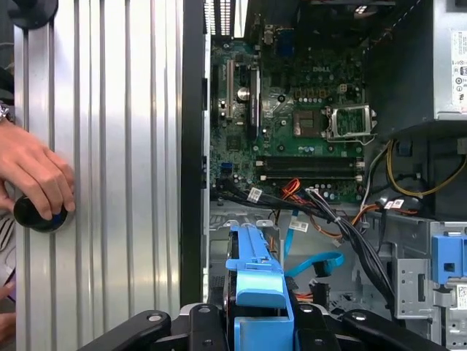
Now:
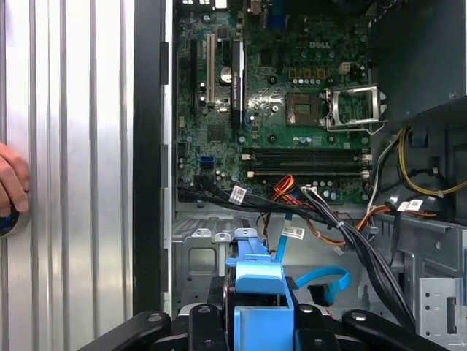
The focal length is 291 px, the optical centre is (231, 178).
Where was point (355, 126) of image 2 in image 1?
[351, 138]
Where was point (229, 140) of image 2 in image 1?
[245, 149]
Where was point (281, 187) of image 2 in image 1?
[289, 189]
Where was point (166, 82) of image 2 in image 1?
[206, 109]
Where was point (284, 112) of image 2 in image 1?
[291, 125]
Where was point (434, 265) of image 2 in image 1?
[411, 252]
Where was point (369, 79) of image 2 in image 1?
[363, 98]
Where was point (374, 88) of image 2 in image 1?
[367, 106]
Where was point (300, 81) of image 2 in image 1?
[305, 100]
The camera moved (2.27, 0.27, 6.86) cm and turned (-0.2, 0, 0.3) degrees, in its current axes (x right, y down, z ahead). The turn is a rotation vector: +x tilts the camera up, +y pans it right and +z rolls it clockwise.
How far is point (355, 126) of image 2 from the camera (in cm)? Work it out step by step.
Same point in image 1: (351, 138)
Lens distortion: small
With the camera's turn undone = (351, 138) rotated by (0.2, 0, -0.3) degrees = (351, 136)
Disparity in y = 136 - 126 = 10 px
Pixels from centre = 136 - 178 = -42 px
Depth = (focal length * move down - pixels from centre * move ahead) / disparity = (291 * 0.27 - (-42) * 6.86) / 10 = (78.57 - (-288.12)) / 10 = 366.69 / 10 = 36.7 cm
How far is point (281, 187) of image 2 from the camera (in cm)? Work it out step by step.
Same point in image 1: (289, 189)
Lens distortion: small
With the camera's turn undone = (289, 189) rotated by (0.2, 0, -0.3) degrees = (289, 188)
Disparity in x = 289 - 281 = 8 px, too small to triangulate
Depth ≈ 30.5 cm
